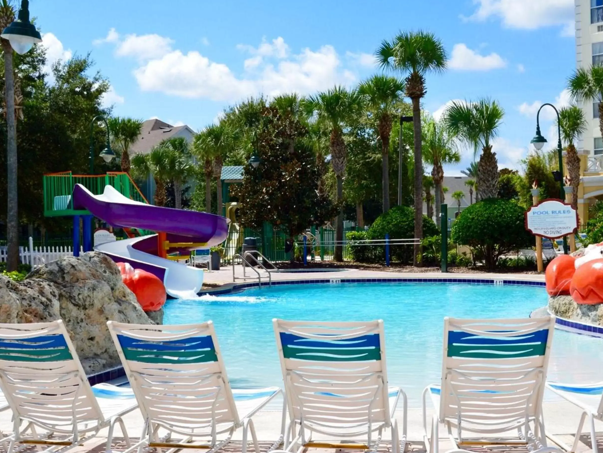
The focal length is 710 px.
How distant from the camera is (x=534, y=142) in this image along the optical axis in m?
22.6

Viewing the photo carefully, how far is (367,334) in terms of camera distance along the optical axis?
3.92 meters

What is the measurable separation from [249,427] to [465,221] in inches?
803

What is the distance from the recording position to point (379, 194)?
1870 inches

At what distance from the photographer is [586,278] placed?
11396 mm

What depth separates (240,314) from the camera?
49.5 feet

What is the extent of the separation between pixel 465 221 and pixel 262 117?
12295 millimetres

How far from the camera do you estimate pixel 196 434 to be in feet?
13.8

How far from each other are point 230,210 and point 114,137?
399 inches

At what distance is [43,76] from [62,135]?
562 centimetres

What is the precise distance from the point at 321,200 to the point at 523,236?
8424 mm

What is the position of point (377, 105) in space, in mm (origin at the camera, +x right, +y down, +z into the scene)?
(3233, -5128, 29935)

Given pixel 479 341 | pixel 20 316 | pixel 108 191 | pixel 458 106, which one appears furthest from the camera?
pixel 458 106

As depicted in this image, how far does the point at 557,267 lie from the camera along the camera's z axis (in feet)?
41.3

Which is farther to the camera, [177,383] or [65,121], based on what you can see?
[65,121]

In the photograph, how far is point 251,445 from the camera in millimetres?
4816

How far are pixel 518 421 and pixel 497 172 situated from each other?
23.6 m

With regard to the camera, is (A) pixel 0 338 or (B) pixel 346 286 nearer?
(A) pixel 0 338

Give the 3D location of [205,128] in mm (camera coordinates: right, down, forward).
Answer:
(-4897, -5014, 36287)

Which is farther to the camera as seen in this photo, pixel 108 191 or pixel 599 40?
pixel 599 40

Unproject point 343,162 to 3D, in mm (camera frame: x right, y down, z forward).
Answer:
(1913, -2890, 31981)

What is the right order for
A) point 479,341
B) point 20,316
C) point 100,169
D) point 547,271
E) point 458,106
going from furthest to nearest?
point 100,169
point 458,106
point 547,271
point 20,316
point 479,341

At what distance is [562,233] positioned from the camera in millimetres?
20842
